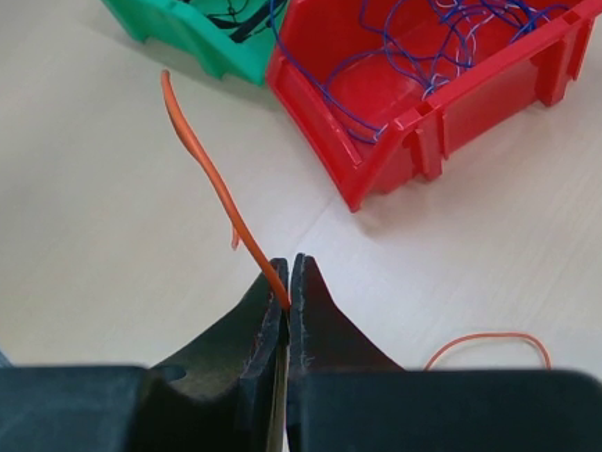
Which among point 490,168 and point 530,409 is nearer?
point 530,409

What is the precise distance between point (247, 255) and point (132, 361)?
3.84 inches

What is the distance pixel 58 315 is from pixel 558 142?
343 mm

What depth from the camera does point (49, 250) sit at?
0.400m

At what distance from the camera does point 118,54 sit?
45.5 centimetres

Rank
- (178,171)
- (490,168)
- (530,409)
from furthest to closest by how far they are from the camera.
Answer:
1. (178,171)
2. (490,168)
3. (530,409)

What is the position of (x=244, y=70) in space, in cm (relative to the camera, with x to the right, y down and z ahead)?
(-3.7, -10.4, 36.2)

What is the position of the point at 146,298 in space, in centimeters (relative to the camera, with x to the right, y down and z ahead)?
(-10.1, 4.7, 36.4)

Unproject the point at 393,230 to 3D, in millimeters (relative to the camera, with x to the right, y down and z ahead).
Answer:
(56, 3, 334)

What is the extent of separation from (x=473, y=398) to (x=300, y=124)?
0.320m

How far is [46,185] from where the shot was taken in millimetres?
423

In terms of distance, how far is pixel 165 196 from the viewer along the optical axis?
0.389 m

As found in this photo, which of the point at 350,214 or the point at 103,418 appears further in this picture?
the point at 350,214

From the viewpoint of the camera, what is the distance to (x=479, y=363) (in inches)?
11.59

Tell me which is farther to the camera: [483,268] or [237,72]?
[237,72]

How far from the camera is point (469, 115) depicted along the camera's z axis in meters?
0.308

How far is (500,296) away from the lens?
0.304 metres

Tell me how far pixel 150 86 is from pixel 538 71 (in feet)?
0.939

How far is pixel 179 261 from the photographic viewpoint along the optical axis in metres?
0.367

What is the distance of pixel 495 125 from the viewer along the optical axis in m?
0.340

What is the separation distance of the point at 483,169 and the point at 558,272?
7.5 cm

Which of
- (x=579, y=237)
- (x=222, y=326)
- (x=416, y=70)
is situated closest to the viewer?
(x=222, y=326)

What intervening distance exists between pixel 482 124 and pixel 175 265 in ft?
0.708
